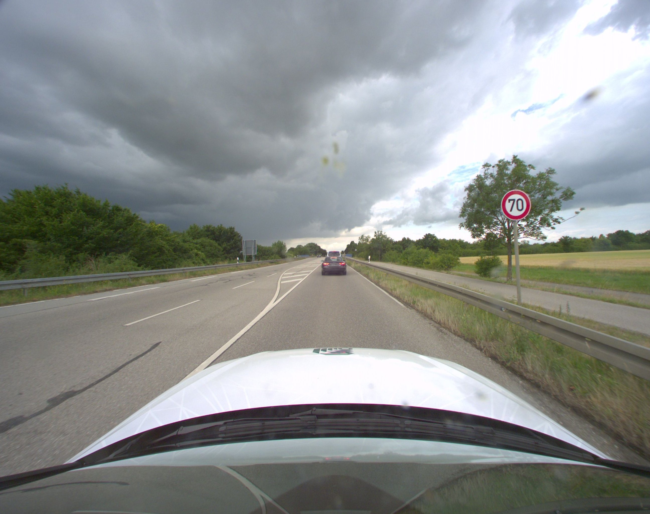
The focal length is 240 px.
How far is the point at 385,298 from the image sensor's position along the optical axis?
824cm

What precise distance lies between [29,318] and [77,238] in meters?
14.1

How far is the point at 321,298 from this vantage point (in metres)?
8.28

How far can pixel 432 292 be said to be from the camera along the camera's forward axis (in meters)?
7.57

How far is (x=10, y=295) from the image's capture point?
27.8 ft

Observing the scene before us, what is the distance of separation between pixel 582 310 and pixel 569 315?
964 mm

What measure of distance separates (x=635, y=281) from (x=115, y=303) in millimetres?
25958

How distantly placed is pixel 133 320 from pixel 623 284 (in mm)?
21970

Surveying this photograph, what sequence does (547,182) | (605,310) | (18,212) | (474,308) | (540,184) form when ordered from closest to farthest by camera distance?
(474,308)
(605,310)
(547,182)
(540,184)
(18,212)

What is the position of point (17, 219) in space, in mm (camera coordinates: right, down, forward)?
(-22444, -2551, 17495)

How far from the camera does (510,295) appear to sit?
28.7 feet

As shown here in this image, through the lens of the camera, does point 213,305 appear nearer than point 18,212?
Yes

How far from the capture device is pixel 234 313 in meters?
6.40

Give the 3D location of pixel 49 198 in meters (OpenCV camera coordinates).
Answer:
(-20.09, -4.04, 17.47)

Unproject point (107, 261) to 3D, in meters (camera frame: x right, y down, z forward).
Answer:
(-16.00, 0.45, 17.53)

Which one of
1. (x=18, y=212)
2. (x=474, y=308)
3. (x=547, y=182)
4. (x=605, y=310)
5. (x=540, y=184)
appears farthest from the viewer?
(x=18, y=212)

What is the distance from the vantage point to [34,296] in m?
8.99

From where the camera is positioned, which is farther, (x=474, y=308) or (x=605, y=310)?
(x=605, y=310)

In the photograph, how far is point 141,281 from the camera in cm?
1316

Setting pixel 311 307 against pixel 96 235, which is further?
pixel 96 235

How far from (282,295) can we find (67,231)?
17523 mm

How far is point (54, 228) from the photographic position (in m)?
15.7

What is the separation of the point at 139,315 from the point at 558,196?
16470 mm
